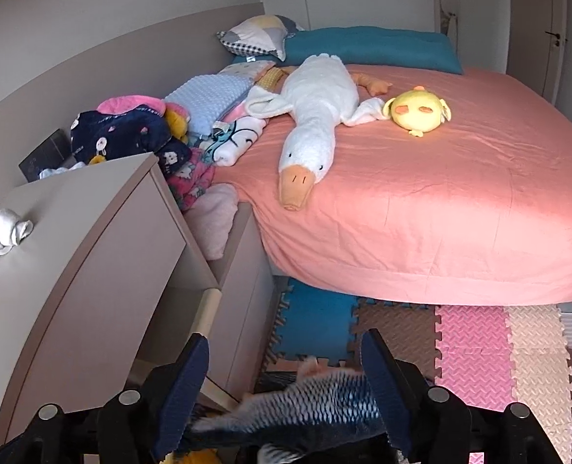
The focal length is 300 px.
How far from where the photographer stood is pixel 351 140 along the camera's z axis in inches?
33.62

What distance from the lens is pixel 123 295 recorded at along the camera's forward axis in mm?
337

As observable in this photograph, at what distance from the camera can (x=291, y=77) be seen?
99.2 centimetres

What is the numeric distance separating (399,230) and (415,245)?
0.232 ft

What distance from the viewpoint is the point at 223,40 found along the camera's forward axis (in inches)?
58.24

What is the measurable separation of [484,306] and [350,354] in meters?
0.526

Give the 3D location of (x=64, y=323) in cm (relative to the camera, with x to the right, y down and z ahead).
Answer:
(-23.2, 8.8, 23.7)

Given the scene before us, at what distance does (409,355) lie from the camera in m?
0.815

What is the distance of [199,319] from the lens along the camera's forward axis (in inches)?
21.42

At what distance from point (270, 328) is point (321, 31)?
5.647ft

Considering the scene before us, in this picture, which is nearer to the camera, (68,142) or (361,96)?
(68,142)

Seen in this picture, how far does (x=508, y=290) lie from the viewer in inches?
30.07

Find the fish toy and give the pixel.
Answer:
(309,414)

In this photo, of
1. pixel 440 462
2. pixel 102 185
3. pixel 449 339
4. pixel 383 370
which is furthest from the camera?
pixel 449 339

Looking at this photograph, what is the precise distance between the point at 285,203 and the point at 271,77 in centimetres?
98.5

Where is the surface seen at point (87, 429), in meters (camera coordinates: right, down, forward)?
(-0.058, 0.055, 0.057)

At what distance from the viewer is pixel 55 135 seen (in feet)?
2.004

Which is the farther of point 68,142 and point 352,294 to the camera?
point 352,294
